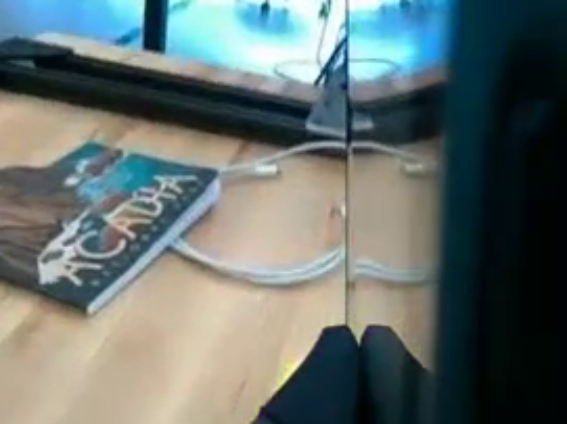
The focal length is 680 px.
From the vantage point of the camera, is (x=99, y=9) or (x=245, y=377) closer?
(x=245, y=377)

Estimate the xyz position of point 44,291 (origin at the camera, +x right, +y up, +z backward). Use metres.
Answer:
(-0.125, -0.042, -0.362)

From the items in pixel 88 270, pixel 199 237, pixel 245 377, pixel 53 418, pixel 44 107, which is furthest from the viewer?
pixel 44 107

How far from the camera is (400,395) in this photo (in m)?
0.07

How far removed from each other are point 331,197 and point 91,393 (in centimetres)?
25.1

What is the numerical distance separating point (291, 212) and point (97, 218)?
133 millimetres

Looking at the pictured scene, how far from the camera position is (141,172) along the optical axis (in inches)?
18.61

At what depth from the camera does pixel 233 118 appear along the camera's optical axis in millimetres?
583

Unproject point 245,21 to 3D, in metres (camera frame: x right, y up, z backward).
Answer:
(-0.196, 1.024, -3.744)

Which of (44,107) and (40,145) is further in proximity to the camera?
(44,107)

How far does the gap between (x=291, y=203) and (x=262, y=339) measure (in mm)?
152

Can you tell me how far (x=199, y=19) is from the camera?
366.9 centimetres

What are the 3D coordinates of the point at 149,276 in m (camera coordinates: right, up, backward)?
(-0.076, -0.038, -0.393)

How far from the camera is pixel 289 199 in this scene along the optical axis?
1.628 feet

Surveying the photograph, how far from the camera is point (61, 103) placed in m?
0.59

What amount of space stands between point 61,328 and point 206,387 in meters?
0.08

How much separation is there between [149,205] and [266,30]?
338.2 cm

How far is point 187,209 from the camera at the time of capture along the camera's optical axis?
43.6 cm

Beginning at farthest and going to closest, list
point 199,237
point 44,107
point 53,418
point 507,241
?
point 44,107, point 199,237, point 53,418, point 507,241

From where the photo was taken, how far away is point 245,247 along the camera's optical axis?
17.01 inches

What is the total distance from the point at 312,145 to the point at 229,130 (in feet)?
0.24

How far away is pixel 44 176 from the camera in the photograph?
464mm

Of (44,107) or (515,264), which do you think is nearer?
(515,264)
